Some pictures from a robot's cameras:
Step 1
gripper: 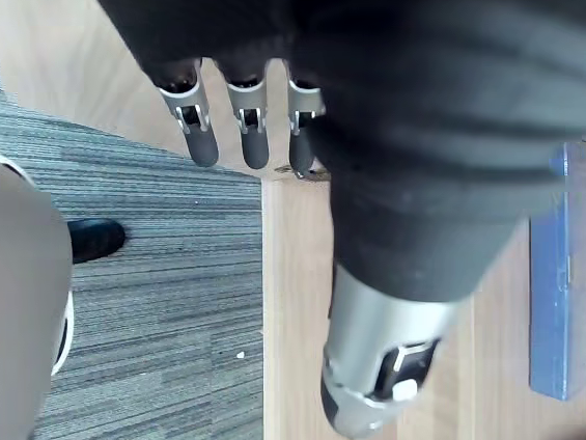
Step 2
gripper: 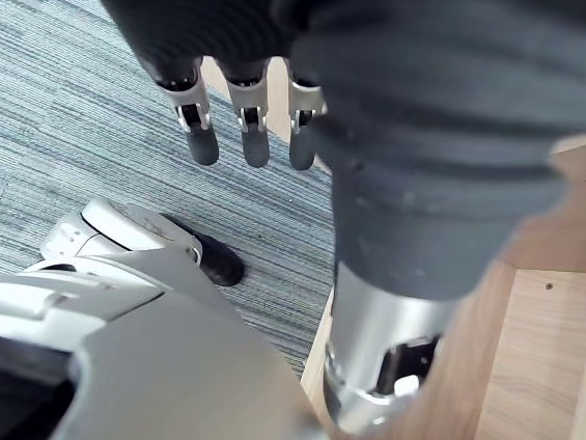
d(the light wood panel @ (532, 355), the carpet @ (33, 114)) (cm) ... 94.4
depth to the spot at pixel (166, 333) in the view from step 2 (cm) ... 10.5
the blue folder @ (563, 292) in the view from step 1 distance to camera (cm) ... 35.4
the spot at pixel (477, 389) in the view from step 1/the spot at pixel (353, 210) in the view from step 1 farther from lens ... spot at pixel (477, 389) in the view from step 1
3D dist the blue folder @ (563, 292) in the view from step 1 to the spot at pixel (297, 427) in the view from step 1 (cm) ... 55.3
